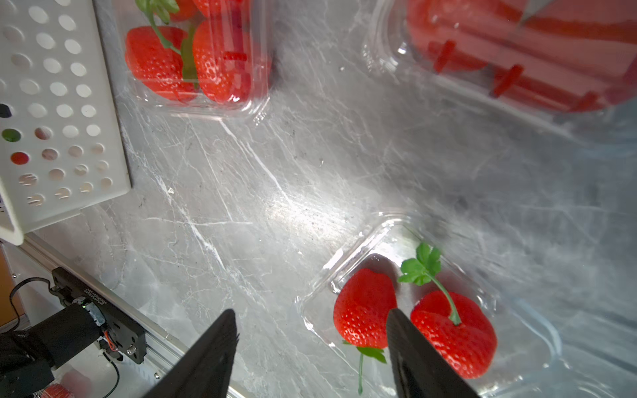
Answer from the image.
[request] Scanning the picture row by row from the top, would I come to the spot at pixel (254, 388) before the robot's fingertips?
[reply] No.
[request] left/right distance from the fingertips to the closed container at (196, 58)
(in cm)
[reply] 6.1 centimeters left or so.
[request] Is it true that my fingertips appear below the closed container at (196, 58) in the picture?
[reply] Yes.
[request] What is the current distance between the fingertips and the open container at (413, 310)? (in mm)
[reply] About 69 millimeters from the open container at (413, 310).
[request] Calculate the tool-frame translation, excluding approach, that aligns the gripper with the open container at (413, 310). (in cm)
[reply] The gripper should go 5.8 centimeters right and 2.7 centimeters down.
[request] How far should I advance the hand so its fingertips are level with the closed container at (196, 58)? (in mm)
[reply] Roughly 70 millimeters ahead of the tips.
